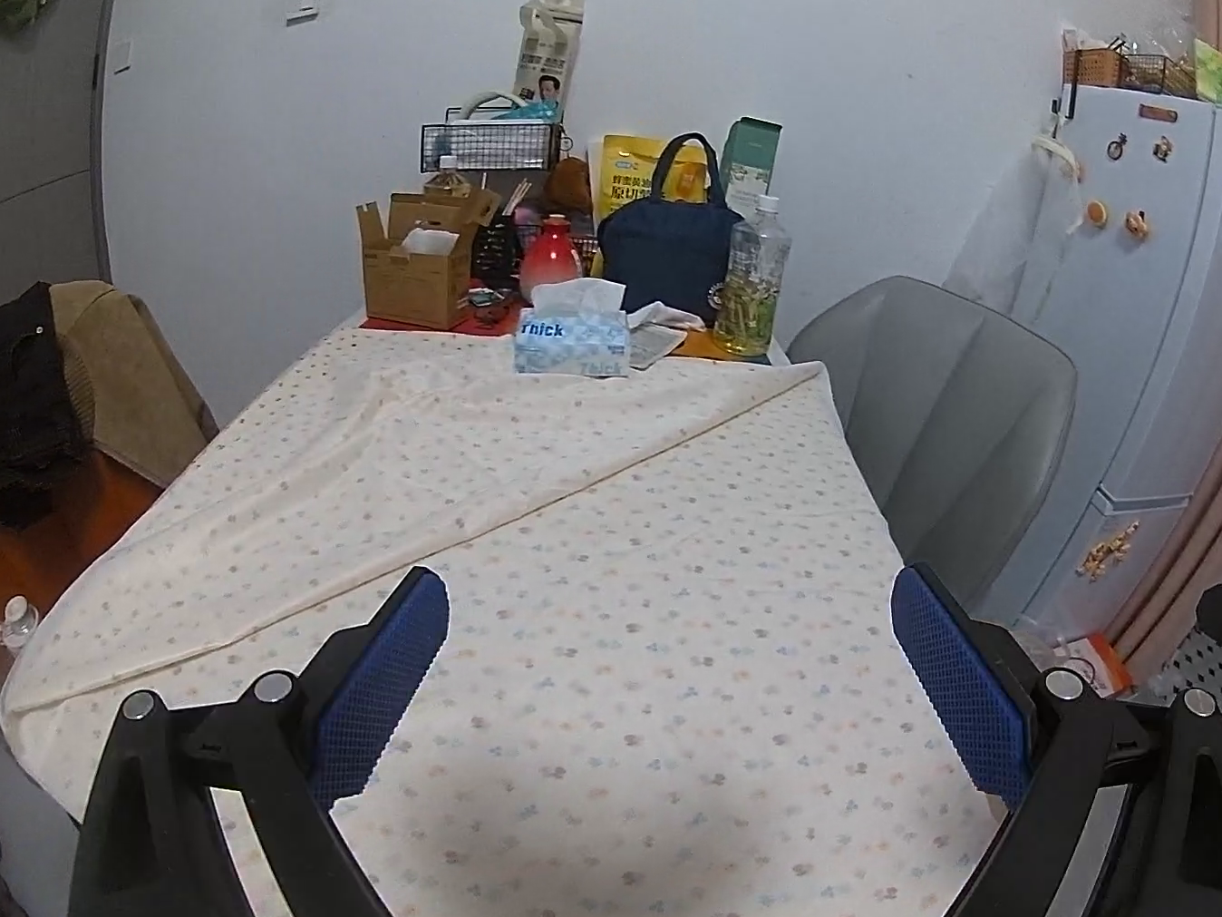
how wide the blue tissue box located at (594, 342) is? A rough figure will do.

Looks like 0.07 meters.

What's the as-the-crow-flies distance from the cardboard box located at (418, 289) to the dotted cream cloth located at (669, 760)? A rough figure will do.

Close to 0.68 meters.

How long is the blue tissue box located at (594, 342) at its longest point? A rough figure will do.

It measures roughly 0.13 meters.

